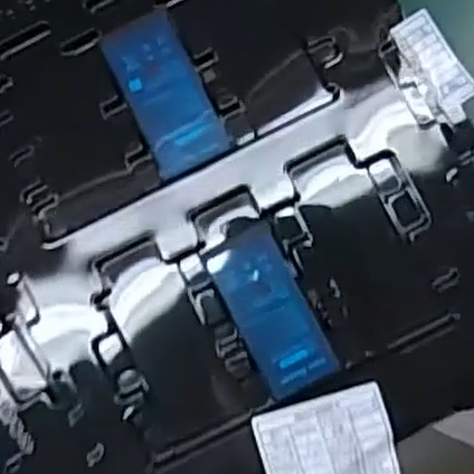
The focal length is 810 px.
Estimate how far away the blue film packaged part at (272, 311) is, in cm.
38.1
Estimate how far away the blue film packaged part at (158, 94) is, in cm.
39.3
